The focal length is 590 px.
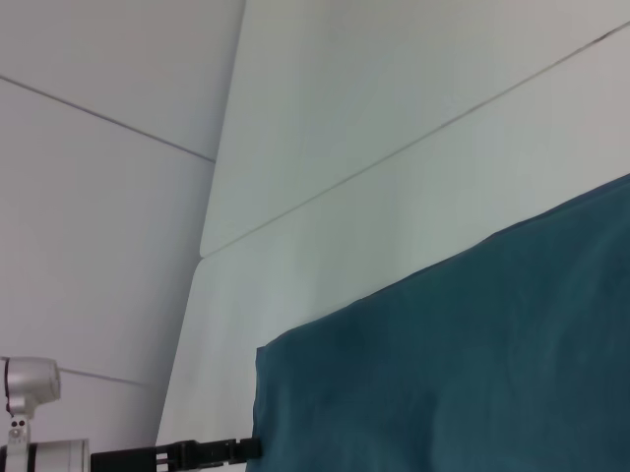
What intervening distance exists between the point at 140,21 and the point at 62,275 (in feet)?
1.506

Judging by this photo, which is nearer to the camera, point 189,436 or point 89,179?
point 189,436

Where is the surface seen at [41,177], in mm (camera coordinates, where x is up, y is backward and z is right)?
(93, -918, -425)

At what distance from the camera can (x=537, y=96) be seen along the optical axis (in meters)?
0.423

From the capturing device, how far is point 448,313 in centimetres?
43.4

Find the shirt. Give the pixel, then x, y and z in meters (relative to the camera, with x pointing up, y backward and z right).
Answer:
[462,374], at (-0.092, -0.405, 0.095)

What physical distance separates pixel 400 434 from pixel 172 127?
2.494 ft

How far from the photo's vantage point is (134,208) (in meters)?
0.984

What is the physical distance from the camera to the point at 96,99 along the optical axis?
0.980m

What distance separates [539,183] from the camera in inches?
15.65

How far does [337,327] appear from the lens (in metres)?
0.549

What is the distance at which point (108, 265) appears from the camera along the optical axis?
950 mm

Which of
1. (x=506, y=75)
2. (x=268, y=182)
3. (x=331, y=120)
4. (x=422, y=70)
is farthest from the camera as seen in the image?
(x=268, y=182)

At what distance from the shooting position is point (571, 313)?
13.62 inches

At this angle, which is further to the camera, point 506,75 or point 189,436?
point 189,436

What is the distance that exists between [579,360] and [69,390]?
2.556ft

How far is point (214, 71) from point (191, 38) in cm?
6.8

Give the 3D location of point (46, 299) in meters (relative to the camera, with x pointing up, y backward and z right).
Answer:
(-0.091, -0.896, -0.408)
